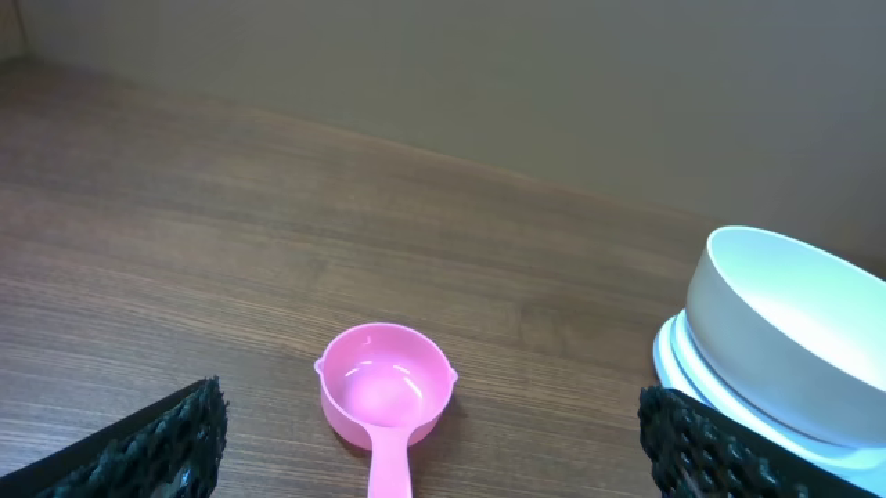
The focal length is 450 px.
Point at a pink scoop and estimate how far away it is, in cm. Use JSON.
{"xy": [389, 375], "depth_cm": 27.8}
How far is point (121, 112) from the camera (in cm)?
49.0
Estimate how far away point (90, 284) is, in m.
0.291
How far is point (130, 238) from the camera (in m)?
0.334
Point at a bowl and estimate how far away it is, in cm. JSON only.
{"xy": [785, 306], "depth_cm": 35.6}
